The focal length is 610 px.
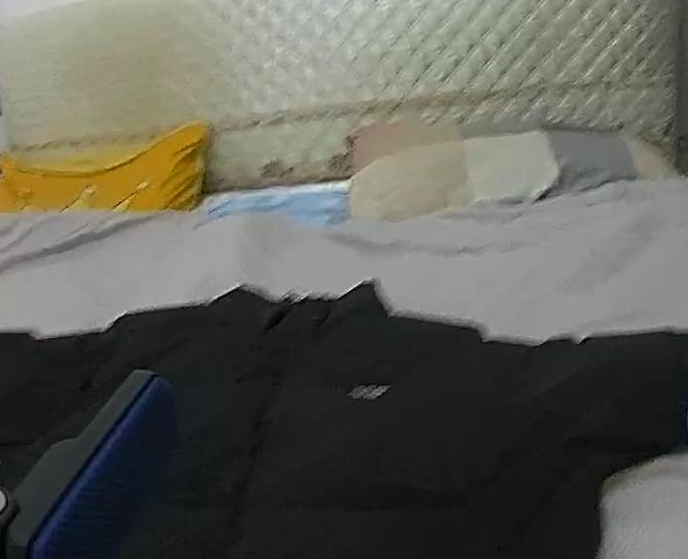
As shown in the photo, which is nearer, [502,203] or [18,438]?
[18,438]

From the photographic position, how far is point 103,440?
9.7 centimetres

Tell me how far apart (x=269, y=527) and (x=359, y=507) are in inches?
2.86

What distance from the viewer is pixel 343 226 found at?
41.74 inches

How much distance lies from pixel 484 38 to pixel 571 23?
0.675 ft

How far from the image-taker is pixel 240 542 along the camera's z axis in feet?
1.45

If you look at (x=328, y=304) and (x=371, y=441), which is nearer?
(x=371, y=441)

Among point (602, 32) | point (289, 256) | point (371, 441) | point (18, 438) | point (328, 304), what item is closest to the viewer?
point (371, 441)

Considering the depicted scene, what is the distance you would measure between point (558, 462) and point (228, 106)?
45.97 inches

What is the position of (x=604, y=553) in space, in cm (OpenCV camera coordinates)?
(18.8, 21.6, 39.9)

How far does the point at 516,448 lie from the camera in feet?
1.58

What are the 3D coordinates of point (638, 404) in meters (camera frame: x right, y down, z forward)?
(0.252, 0.117, 0.480)

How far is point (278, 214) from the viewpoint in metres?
1.08

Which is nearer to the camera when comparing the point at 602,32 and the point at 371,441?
the point at 371,441

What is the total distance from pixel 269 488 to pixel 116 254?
0.70 m

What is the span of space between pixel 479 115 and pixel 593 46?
0.32 m

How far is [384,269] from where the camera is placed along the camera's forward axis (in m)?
0.91

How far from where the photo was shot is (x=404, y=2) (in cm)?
124.4

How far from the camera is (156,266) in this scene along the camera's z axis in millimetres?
998

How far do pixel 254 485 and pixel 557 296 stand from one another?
0.48 metres

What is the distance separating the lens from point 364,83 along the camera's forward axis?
1.33m

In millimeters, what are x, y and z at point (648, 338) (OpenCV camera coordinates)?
(296, 65, 543)

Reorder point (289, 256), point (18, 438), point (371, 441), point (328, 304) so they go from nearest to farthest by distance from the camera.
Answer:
point (371, 441) → point (18, 438) → point (328, 304) → point (289, 256)
